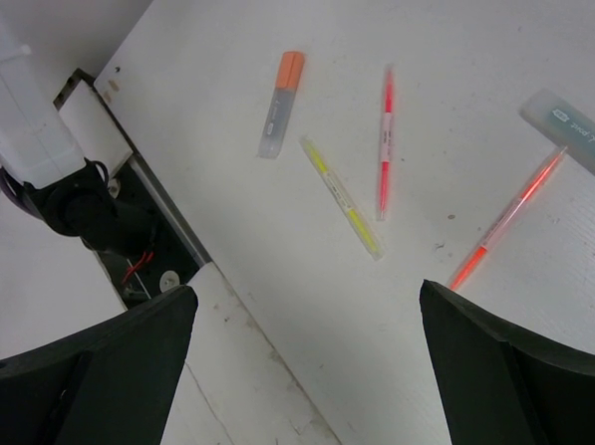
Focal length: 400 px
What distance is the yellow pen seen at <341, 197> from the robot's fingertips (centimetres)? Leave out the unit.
24.1
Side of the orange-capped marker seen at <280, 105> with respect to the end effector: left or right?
left
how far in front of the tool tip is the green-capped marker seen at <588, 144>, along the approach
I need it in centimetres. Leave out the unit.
16.2
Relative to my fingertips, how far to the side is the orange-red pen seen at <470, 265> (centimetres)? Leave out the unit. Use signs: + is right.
+12.8
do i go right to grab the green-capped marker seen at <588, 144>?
yes
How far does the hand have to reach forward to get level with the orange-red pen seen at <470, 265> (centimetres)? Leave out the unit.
11.0
